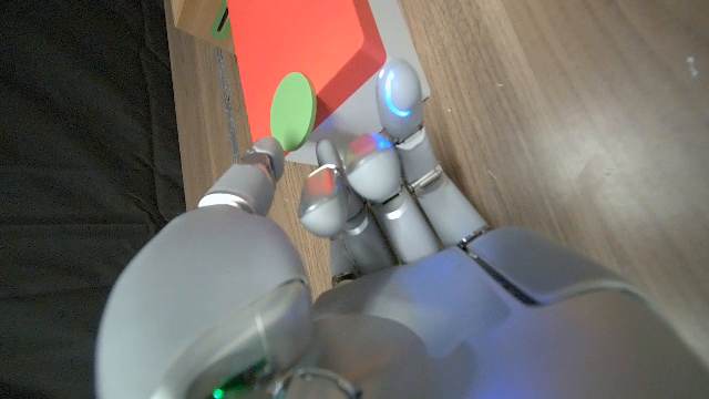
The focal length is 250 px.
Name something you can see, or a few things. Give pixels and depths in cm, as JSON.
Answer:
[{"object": "red box", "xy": [305, 39], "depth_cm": 15.4}, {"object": "green coin", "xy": [294, 110], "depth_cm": 15.4}]

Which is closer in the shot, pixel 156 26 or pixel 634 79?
pixel 634 79

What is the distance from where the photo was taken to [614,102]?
12.1 centimetres

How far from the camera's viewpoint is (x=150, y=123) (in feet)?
1.862

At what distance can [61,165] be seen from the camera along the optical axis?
451mm

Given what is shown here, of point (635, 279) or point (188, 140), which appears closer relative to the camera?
point (635, 279)

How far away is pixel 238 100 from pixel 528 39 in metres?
0.372

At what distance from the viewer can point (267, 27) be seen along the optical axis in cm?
18.1

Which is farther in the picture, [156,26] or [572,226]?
[156,26]

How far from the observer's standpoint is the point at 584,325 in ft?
0.161

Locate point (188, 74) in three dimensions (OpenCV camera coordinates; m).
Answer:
(-0.349, -0.262, 0.537)

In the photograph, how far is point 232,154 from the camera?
400 millimetres

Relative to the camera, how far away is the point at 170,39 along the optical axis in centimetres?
62.8

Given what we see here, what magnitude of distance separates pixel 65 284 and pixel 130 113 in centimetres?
33.5

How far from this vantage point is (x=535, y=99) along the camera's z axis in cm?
14.1

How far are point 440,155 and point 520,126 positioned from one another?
0.159ft

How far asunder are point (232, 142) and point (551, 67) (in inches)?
15.80

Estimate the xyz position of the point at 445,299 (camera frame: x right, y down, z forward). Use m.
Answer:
(0.025, 0.023, 0.064)
